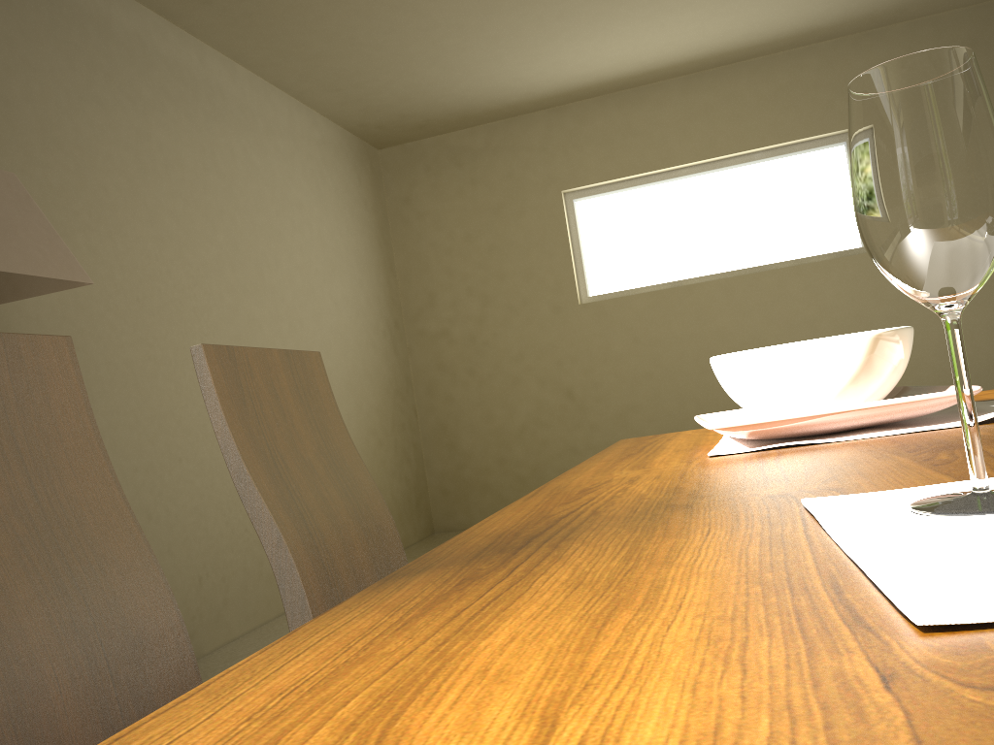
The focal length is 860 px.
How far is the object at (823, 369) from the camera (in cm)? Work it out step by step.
Endpoints: (715, 377), (911, 350)
Real size ≈ 23.9 cm
Apparent size = √((911 − 715)² + (377 − 350)²) = 198 px
Depth = focal length × real size ÷ apparent size = 860 × 23.9 ÷ 198 = 103.8 cm
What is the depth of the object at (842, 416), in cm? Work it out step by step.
Endpoints: (706, 428), (956, 403)
Real size ≈ 30.3 cm
Apparent size = √((956 − 706)² + (428 − 403)²) = 251 px
Depth = focal length × real size ÷ apparent size = 860 × 30.3 ÷ 251 = 103.8 cm
